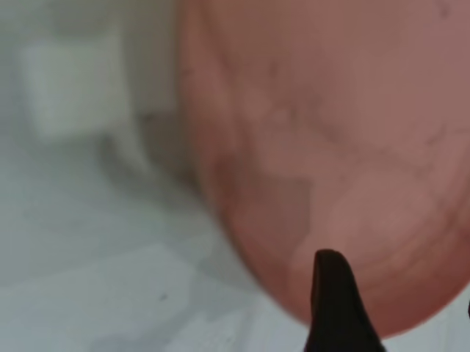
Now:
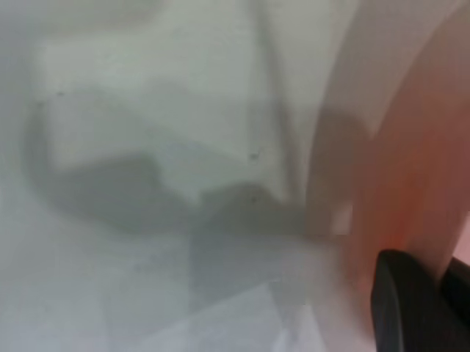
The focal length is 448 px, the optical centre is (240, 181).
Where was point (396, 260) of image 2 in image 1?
on the gripper
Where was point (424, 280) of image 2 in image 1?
on the gripper
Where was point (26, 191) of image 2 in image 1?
out of view
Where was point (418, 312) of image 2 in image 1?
on the gripper
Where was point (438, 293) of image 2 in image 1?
on the gripper
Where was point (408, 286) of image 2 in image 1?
on the gripper
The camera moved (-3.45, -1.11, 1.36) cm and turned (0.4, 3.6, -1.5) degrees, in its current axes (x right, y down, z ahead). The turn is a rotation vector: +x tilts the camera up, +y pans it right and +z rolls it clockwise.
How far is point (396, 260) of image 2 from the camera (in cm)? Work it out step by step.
Match in image 1: it moves with the camera, so can't triangulate
Depth: about 11.8 cm
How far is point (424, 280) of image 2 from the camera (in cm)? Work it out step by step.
Match in image 1: it moves with the camera, so can't triangulate
Depth: about 10.6 cm
